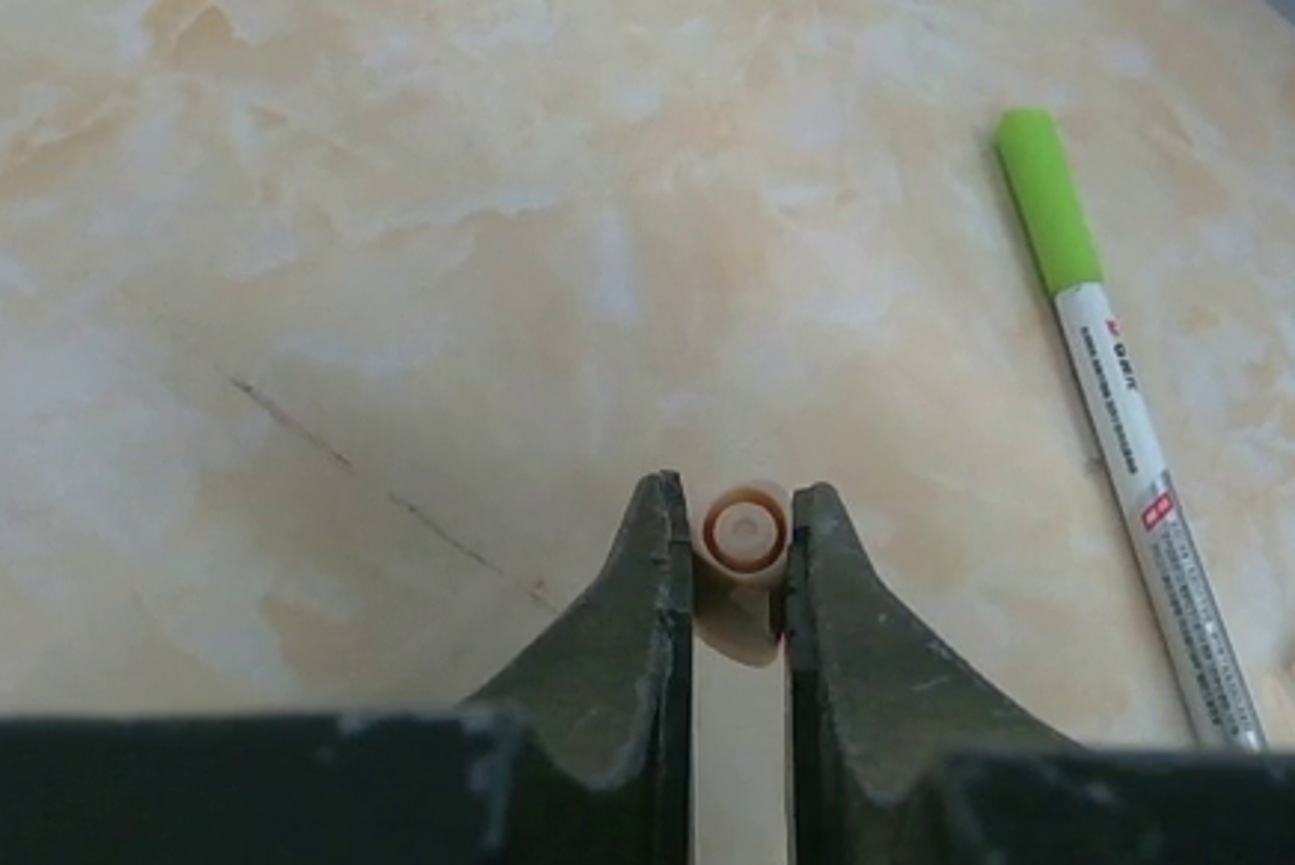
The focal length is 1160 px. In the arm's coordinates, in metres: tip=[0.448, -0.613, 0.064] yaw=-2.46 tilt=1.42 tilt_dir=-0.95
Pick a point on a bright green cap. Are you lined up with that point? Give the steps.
Bright green cap: at (1032, 153)
Going straight down, the gripper lands at: (671, 609)
Error right in the picture ≈ 0.072 m
Error up in the picture ≈ 0.104 m
Picture right, in the arm's axes = (cos(yaw), sin(yaw)) = (cos(-2.46), sin(-2.46)) = (-0.777, -0.630)
Picture up, in the arm's axes = (-sin(yaw), cos(yaw)) = (0.630, -0.777)
Move = error right × picture right + error up × picture up = 0.072 × (-0.777, -0.630) + 0.104 × (0.630, -0.777) = (0.010, -0.126) m
New position = tip + move = (0.448, -0.613) + (0.010, -0.126) = (0.458, -0.739) m
Distance to move = √(0.010² + (-0.126)²) = 0.126 m
Lined up (within 0.02 m)? 0.126 ≥ 0.02, so no
